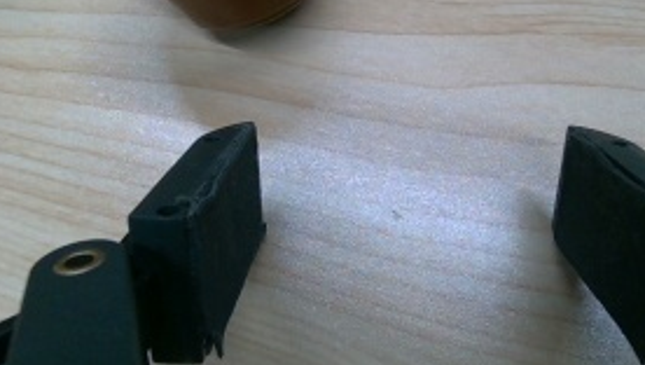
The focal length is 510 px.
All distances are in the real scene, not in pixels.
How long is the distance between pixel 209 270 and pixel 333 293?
38mm

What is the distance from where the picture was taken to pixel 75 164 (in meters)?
0.118

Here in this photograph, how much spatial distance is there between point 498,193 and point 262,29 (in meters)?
0.072

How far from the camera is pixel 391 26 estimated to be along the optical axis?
129 millimetres

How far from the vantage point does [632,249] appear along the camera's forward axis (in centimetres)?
7.1

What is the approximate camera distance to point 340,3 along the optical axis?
0.436 feet

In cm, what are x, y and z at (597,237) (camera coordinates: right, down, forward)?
(4.5, 0.9, 7.9)

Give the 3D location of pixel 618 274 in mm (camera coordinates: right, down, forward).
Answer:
(45, 14, 74)

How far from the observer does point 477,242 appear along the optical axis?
0.104 metres

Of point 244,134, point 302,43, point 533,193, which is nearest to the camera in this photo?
point 244,134

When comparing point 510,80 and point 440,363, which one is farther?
point 510,80

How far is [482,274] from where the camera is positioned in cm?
10.1

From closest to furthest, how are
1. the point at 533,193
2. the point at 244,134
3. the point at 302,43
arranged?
the point at 244,134, the point at 533,193, the point at 302,43

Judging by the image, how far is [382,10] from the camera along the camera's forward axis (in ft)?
0.430

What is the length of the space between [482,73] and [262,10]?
0.055 m

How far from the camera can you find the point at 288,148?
0.116 meters

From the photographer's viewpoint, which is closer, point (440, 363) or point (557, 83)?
point (440, 363)

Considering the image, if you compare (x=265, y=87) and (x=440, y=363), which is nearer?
(x=440, y=363)

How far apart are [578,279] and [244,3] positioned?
0.297 ft

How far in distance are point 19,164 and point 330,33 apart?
0.078 meters

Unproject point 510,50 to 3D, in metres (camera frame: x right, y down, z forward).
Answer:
(0.048, -0.033, 0.123)

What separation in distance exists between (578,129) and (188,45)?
0.309 feet

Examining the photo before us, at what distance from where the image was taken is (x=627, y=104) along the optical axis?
11.4 cm
